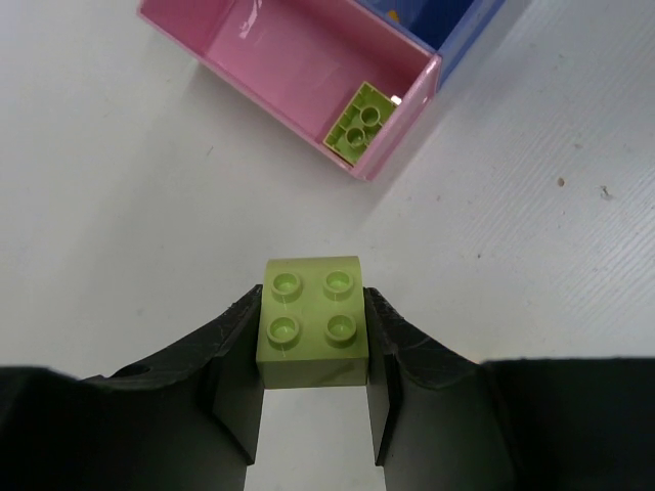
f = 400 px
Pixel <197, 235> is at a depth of 12.7 inches.
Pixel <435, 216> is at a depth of 11.0 inches.
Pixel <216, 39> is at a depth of 11.6 inches.
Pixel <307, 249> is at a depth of 12.0 inches.
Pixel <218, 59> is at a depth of 11.7 inches.
